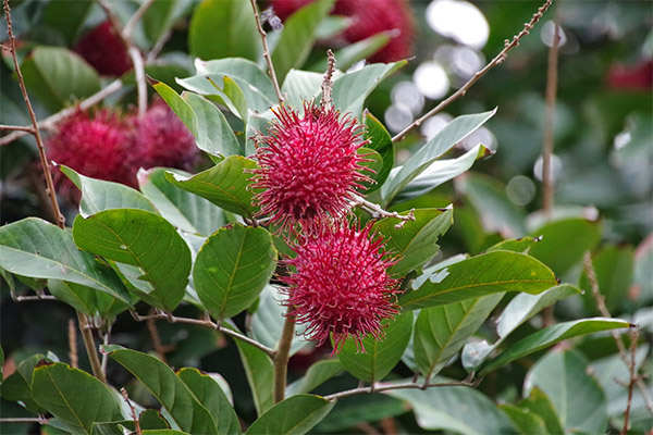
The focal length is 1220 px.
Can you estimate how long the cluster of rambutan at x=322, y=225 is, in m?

Approximately 0.113 meters.

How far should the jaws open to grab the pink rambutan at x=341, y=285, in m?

Approximately 0.057 meters.

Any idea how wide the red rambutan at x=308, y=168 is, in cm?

Approximately 5.7 centimeters.

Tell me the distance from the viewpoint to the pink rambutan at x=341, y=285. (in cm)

Approximately 55.1 centimeters.

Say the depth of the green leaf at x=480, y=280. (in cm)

Approximately 56.7 centimeters.

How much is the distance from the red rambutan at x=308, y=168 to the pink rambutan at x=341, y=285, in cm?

Approximately 5.6 centimeters.

